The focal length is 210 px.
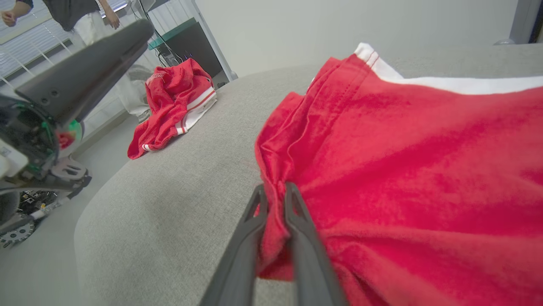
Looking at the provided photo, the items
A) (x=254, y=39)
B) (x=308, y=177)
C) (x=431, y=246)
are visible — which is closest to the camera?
(x=431, y=246)

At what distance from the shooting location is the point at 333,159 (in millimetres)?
122

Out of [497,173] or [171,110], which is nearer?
[497,173]

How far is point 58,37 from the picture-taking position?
1.956 m

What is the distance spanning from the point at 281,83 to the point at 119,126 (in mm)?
2708

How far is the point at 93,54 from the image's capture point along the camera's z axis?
111 mm

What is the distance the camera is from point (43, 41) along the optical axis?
6.189 feet

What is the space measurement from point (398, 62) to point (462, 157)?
203 mm

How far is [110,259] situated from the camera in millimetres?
222

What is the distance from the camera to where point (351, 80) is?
13.4cm

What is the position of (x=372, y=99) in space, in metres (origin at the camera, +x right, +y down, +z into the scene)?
(0.064, -0.044, 0.131)

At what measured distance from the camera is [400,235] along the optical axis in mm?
93

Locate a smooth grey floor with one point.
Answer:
(51, 276)

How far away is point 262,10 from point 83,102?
0.770m

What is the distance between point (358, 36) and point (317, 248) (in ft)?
2.259

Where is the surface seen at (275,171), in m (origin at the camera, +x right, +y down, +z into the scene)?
(0.002, 0.001, 0.107)

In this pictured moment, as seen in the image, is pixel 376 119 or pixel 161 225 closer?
pixel 376 119

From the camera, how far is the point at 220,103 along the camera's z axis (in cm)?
39.4
